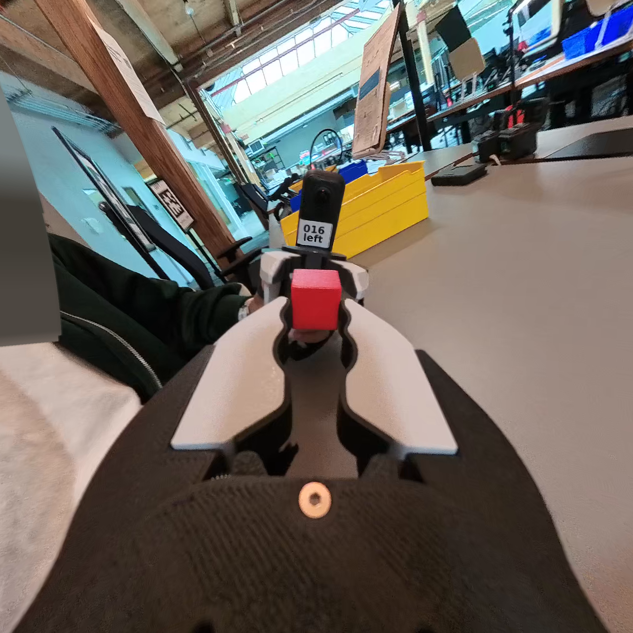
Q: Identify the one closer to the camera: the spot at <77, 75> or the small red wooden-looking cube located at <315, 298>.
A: When the spot at <77, 75> and the small red wooden-looking cube located at <315, 298> are compared by distance to the camera, the closer is the small red wooden-looking cube located at <315, 298>.
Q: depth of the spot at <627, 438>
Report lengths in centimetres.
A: Seen from the camera, the spot at <627, 438> lies at a depth of 14.6 centimetres.
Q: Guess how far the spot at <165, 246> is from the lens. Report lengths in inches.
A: The range from the camera to the spot at <165, 246> is 41.5 inches.
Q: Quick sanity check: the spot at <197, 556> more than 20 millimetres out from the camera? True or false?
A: true
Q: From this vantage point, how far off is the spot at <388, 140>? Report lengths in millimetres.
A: Relative to the camera, the spot at <388, 140> sits at a depth of 4077 millimetres.
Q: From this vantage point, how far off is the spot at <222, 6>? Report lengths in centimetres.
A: The camera is separated from the spot at <222, 6> by 409.0 centimetres.
